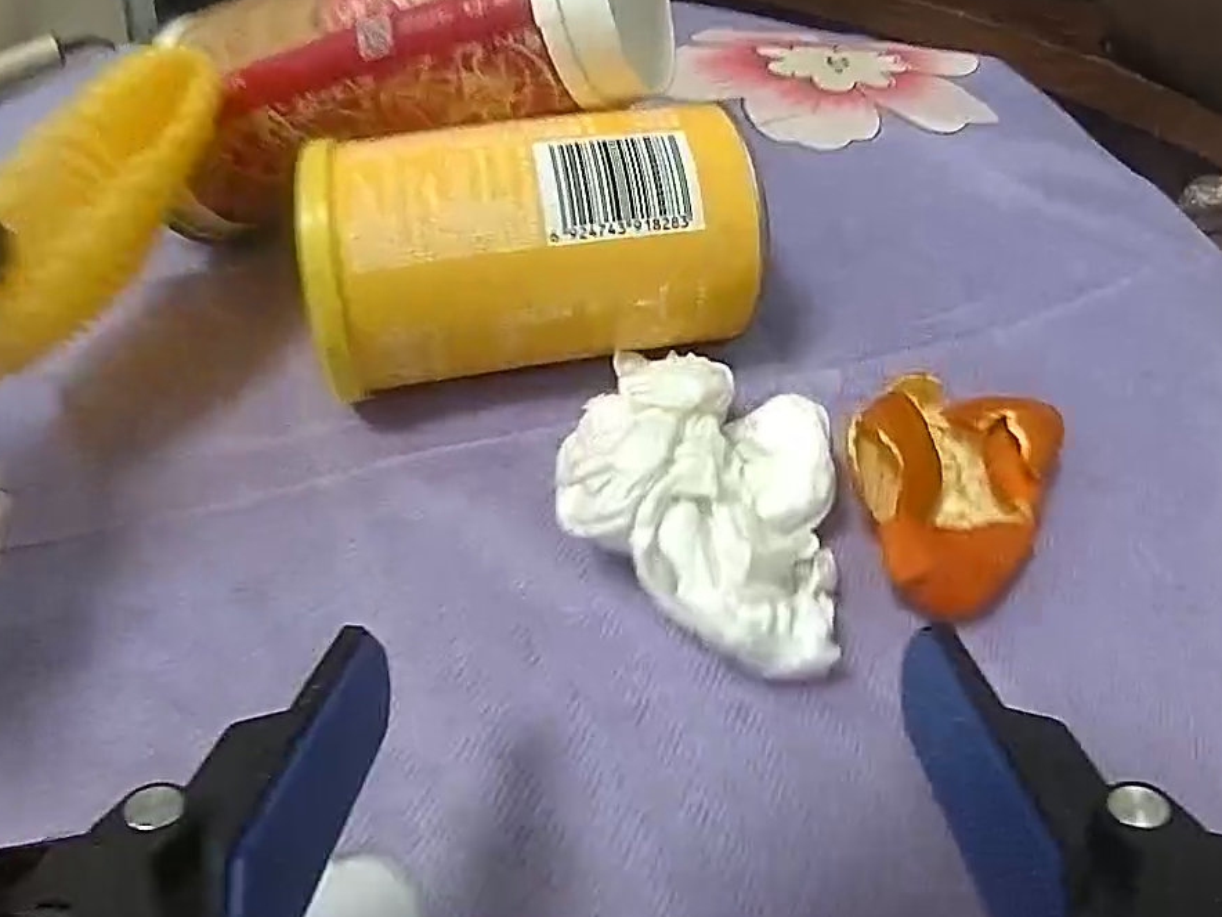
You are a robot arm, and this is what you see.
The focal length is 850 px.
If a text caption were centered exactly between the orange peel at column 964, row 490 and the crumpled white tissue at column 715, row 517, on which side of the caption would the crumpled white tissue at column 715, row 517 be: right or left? Left
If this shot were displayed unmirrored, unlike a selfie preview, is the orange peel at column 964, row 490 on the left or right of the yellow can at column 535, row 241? Right
